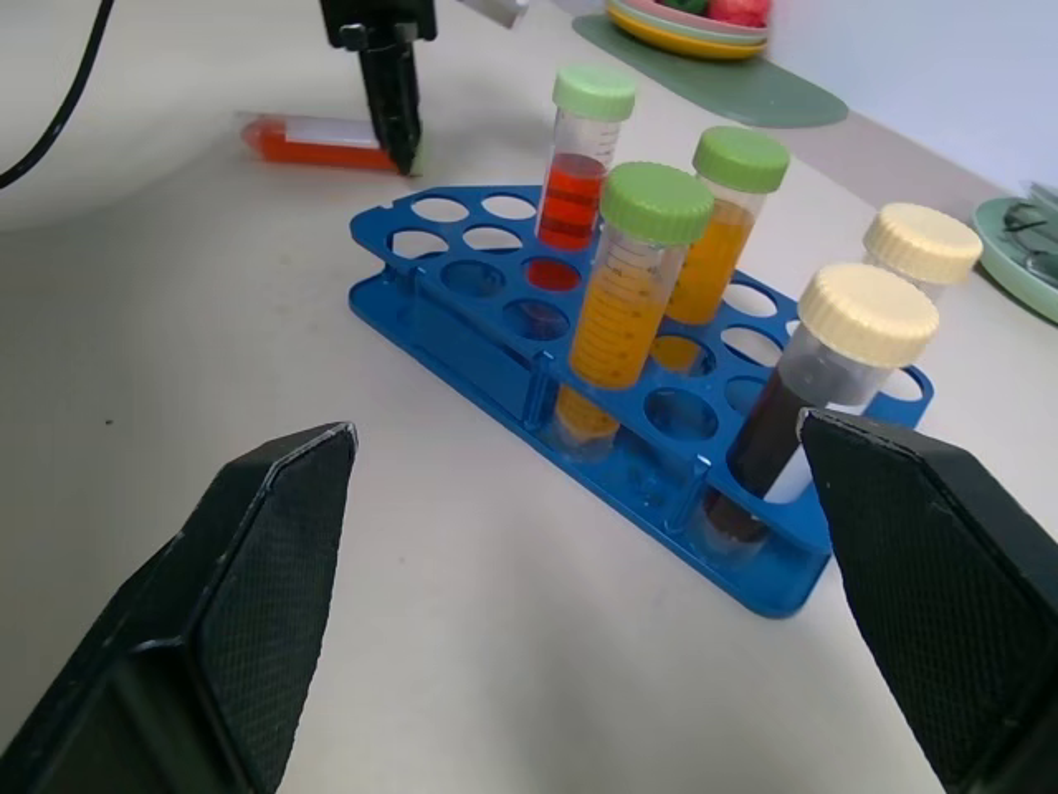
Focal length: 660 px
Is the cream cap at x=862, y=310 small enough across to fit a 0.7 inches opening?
no
